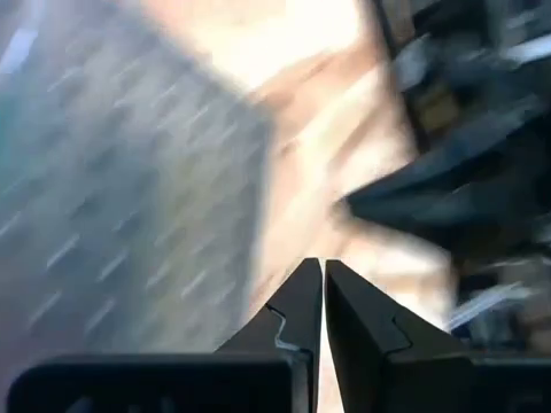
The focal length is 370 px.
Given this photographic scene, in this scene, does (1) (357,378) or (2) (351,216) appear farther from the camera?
(2) (351,216)

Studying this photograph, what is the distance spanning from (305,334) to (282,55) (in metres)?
0.341

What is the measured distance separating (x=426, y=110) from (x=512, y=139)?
0.064m

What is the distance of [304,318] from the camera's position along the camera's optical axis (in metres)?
0.070

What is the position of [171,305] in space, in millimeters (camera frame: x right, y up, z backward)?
(-61, -58, -219)

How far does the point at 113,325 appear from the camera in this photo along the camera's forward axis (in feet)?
0.619

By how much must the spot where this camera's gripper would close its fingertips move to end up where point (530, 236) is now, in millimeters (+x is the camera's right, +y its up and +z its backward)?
(105, 6, -58)

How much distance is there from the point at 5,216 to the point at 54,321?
0.050 meters

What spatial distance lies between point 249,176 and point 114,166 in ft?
0.373

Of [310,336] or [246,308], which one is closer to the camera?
[310,336]

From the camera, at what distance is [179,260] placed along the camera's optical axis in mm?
229

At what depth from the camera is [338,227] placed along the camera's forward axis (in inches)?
15.85

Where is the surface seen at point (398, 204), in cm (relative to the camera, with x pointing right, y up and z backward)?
(6.1, 0.1, -18.2)

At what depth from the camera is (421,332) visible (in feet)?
0.207

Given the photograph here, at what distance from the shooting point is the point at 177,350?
21.7 centimetres

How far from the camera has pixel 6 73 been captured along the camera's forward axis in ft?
0.551

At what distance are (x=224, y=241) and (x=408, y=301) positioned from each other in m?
0.369

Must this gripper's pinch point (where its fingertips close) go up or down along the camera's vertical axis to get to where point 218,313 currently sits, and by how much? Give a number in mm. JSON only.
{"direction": "down", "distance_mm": 51}

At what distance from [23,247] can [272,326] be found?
14.5cm

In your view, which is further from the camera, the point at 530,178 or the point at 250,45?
the point at 250,45

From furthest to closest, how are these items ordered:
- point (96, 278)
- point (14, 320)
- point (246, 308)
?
point (246, 308)
point (96, 278)
point (14, 320)

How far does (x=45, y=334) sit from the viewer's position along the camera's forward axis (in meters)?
0.164

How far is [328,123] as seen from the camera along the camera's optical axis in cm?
42.3

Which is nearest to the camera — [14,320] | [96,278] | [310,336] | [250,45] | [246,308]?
[310,336]

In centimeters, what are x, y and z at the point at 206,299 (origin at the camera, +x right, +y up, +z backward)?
(-4.5, -6.0, -24.1)

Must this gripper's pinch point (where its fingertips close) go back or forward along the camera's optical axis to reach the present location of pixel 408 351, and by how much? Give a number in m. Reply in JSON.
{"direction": "back", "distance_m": 0.052}

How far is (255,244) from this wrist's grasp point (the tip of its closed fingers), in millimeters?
184
